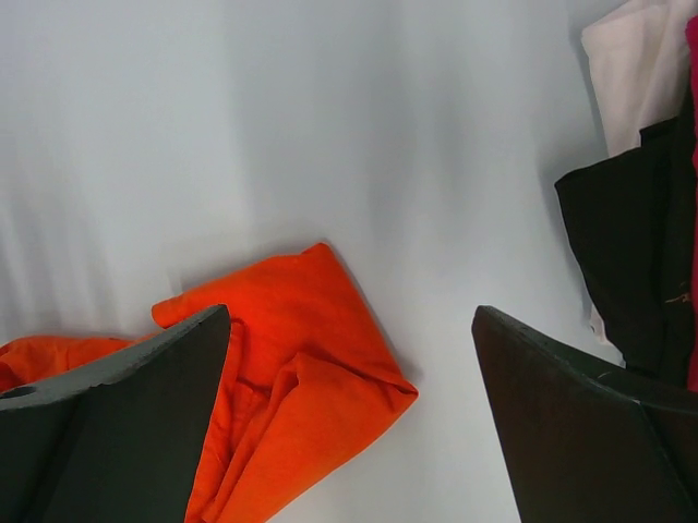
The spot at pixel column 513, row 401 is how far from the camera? 114 mm
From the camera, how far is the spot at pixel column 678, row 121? 191 mm
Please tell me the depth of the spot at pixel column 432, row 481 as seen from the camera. 311 mm
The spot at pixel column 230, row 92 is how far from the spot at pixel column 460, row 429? 291 mm
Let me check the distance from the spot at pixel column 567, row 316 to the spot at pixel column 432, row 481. 154 mm
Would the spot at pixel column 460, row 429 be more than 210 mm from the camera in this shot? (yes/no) Yes
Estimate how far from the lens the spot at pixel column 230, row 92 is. 304 mm
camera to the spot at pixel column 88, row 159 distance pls 347 mm
